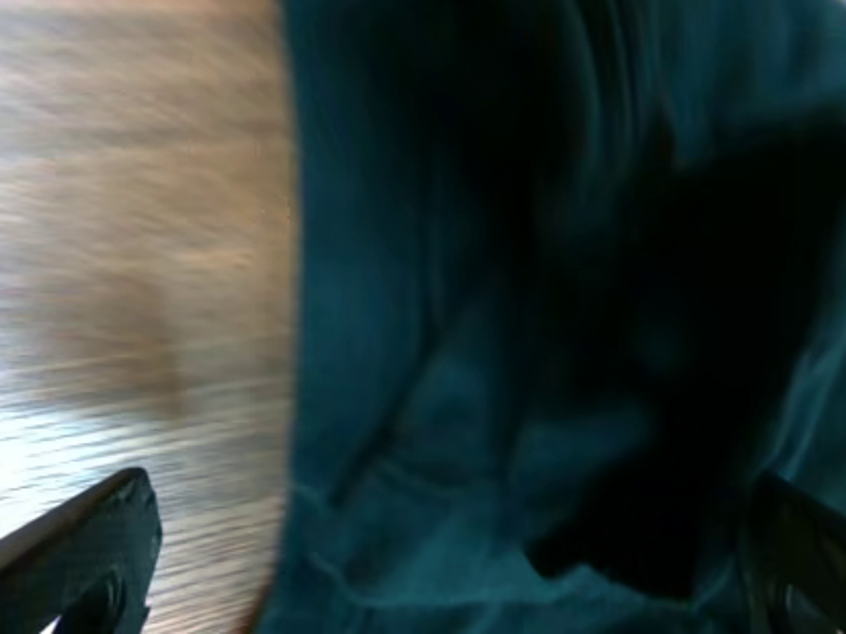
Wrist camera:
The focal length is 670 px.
Input: Figure out the distance from the fingertips to the fabric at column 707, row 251. In m, please.
Output: 0.068
